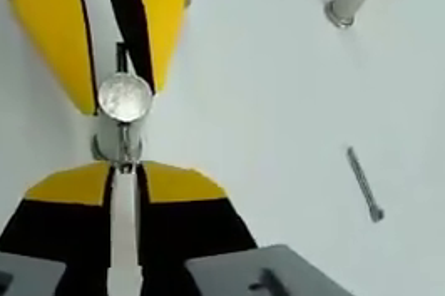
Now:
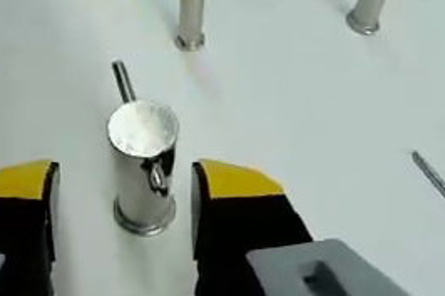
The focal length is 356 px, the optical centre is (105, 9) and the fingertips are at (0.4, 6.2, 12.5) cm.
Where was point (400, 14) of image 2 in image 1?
[379, 14]
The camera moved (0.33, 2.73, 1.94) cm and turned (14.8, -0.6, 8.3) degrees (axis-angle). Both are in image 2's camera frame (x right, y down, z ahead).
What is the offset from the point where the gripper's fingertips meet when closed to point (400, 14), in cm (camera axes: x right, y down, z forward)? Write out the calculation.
Same point in image 1: (379, 14)
Lens distortion: too large to triangulate
Depth ≈ 20.7 cm
Right of the camera ≈ 23.1 cm
Down from the camera ≈ 0.4 cm
Offset = (right, down, depth) − fingertips = (23.1, 0.4, 20.7) − (0.4, 6.2, 12.5) = (22.7, -5.8, 8.2) cm
Between the fingers? no
